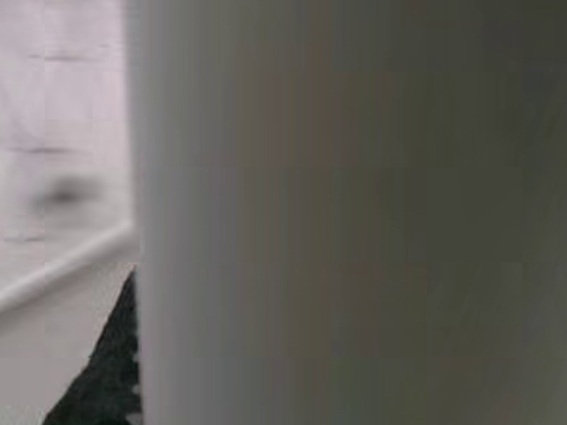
What's the camera's distance to the spot at <185, 128>, in meters?
0.045 metres
How far away does the spot at <337, 375> sit from the point where this was shot, in meters?
0.047 metres
Could you estimate how far the spot at <358, 379> is from the camera, in meters?
0.047 metres
Tell me the distance from the viewpoint to the spot at <460, 206>. I need it in meters.
0.042 metres
